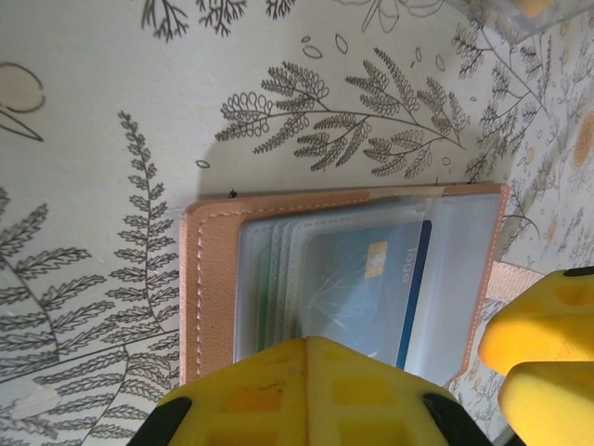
Operator: How far is the surface at column 399, row 334 from where the picture was taken? Roughly is fine.
Robot: The camera is separated from the surface at column 399, row 334 by 14 centimeters.
Operator: Give me the range from the camera to the surface at column 31, row 243. Roughly is fine.
Robot: The surface at column 31, row 243 lies at roughly 6 centimeters from the camera.
Operator: Find the distance between the surface at column 300, row 258 and the camera. Roughly is fine.
Robot: The distance from the camera to the surface at column 300, row 258 comes out to 9 centimeters.
Operator: Tell me the distance between the camera and the surface at column 566, row 286. Roughly is fine.
Robot: Measured from the camera, the surface at column 566, row 286 is 11 centimeters away.
Operator: Looking at this photo, what's the depth of the teal-blue credit card seen at column 362, row 279? Roughly is fine.
Robot: The teal-blue credit card seen at column 362, row 279 is at a depth of 11 centimeters.
Operator: what is distance of the surface at column 134, row 283 to the camera
Roughly is fine.
Robot: Looking through the camera, the surface at column 134, row 283 is about 8 centimeters away.
